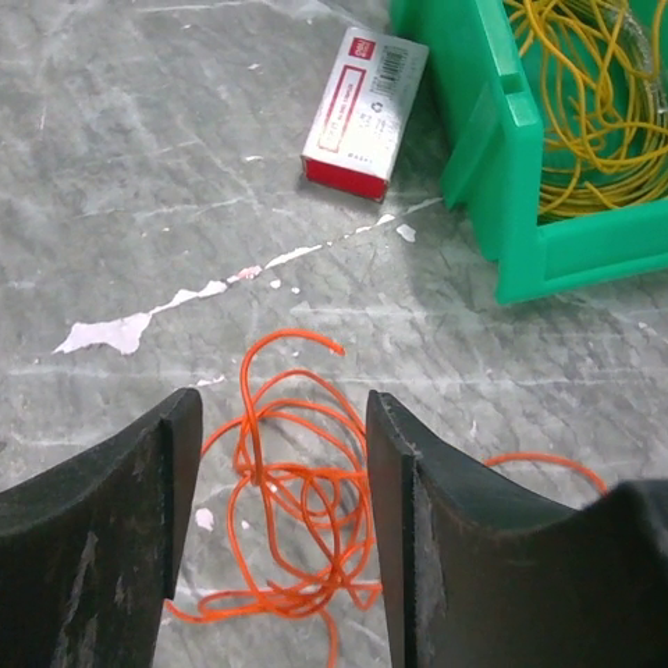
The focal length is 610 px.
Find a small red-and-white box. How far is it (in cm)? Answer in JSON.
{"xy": [354, 139], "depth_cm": 25.0}
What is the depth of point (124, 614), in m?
0.09
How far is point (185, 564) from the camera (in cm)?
22.3
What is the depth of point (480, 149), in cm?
21.1
